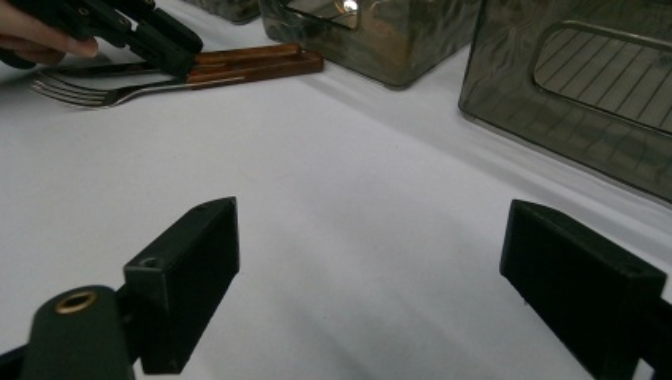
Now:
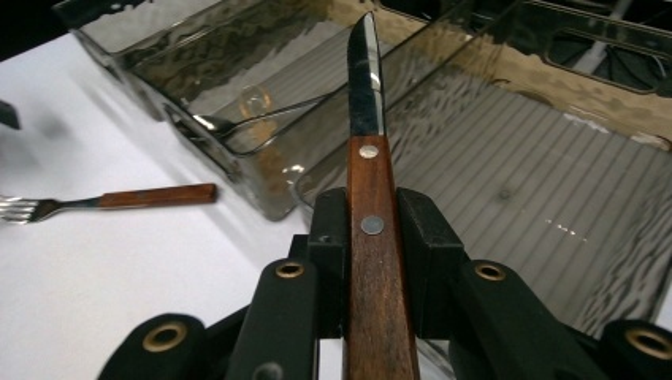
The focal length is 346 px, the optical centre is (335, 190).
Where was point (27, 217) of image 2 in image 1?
[102, 103]
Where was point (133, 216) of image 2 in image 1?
[226, 93]
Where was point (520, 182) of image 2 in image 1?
out of view
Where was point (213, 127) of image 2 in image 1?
hidden
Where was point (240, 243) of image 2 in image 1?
[361, 107]
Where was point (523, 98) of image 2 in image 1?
out of view
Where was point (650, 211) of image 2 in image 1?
out of view
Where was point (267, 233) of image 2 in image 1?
[392, 99]
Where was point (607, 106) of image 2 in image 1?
out of view
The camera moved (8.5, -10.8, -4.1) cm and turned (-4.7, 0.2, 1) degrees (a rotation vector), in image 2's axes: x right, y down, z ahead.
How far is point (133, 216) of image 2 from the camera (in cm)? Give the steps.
Match in image 1: (226, 93)
Lens distortion: small
Without the rotation = (226, 93) rotated by (4.7, -0.2, -1) degrees = (220, 63)
Shift in y = 63 - 216 = -153 px
Pixels from centre = 63 - 190 = -127 px
Depth = (focal length * move down - pixels from centre * move ahead) / shift = (346 * (-10.8) - (-127) * (-4.1)) / (-153) = (-3736.8 - 520.7) / (-153) = -4257.5 / (-153) = 27.8 cm
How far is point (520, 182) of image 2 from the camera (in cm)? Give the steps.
Match in image 1: out of view, so can't triangulate
Estimated depth: about 26.1 cm
